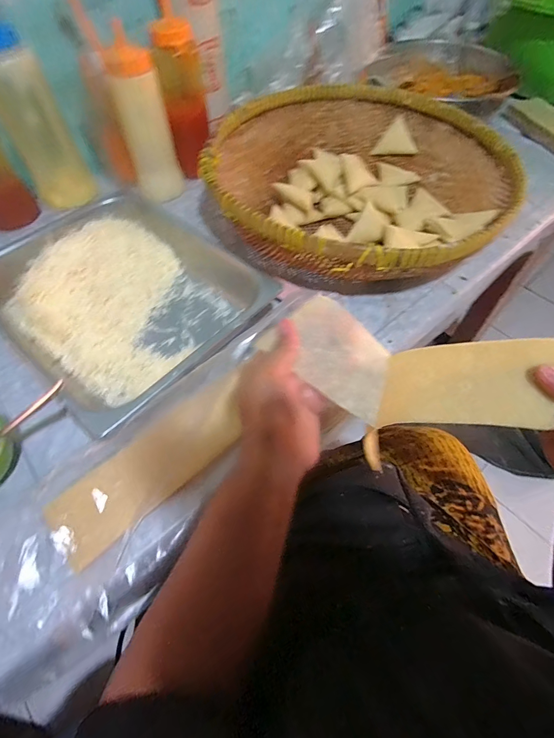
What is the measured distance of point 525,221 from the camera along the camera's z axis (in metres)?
0.593

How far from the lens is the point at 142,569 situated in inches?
12.63

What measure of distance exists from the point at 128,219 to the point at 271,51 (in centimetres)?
47.7

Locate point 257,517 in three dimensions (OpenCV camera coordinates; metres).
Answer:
(-0.014, 0.105, 0.257)

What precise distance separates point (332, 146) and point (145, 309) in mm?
465

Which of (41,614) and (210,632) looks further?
(41,614)

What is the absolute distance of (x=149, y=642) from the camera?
0.236 meters

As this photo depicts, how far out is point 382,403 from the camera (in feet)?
1.020

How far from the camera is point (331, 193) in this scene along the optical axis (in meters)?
0.587

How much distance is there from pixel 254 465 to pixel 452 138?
0.652 meters

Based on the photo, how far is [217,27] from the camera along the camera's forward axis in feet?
1.915

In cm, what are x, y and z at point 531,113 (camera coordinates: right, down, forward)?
(50.9, -51.2, 72.4)

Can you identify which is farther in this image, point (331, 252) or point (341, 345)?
point (331, 252)

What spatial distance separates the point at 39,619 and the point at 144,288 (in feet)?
1.213

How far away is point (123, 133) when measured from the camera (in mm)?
552

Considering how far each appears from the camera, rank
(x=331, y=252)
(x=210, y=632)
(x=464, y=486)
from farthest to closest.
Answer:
(x=464, y=486)
(x=331, y=252)
(x=210, y=632)

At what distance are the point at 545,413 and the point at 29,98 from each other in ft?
2.324

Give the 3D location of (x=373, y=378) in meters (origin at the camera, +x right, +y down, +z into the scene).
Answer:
(0.084, 0.008, 0.315)

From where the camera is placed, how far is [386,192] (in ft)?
1.856

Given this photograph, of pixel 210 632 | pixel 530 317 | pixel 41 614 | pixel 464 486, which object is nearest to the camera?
pixel 210 632

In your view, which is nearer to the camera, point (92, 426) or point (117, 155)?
point (92, 426)

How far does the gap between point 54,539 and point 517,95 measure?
1.098m

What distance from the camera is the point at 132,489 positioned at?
344mm
